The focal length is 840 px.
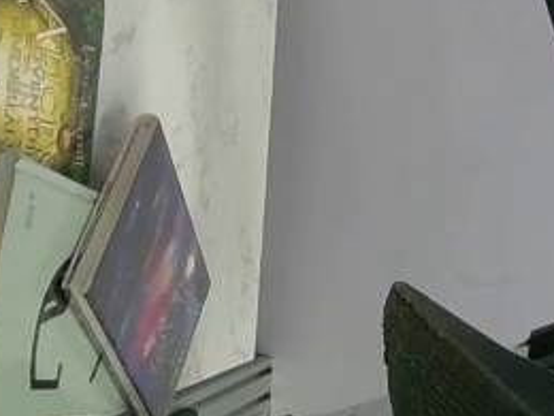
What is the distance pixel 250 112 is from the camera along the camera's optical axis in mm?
875

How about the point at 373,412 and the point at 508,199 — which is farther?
the point at 508,199

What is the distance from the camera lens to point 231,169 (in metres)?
0.838

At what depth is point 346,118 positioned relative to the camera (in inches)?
36.66

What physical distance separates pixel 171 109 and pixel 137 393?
9.47 inches

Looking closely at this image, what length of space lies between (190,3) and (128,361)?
32.3 centimetres

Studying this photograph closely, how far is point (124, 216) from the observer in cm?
55.2

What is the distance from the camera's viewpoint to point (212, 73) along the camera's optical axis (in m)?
0.778

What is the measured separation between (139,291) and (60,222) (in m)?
0.103

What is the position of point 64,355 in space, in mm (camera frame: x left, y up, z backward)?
(138, -95, -533)

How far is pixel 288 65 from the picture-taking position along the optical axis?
37.37 inches

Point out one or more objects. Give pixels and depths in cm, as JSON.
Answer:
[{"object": "purple book", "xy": [141, 269], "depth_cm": 59.0}]

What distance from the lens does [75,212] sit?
52.4 cm

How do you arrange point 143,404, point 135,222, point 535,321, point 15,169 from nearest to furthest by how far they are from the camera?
point 15,169, point 135,222, point 143,404, point 535,321

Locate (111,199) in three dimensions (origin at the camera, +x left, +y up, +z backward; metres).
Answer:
(0.112, 0.006, -0.554)

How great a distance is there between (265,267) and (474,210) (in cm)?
23.9

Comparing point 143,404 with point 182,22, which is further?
point 182,22

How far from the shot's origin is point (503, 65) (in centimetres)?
87.7
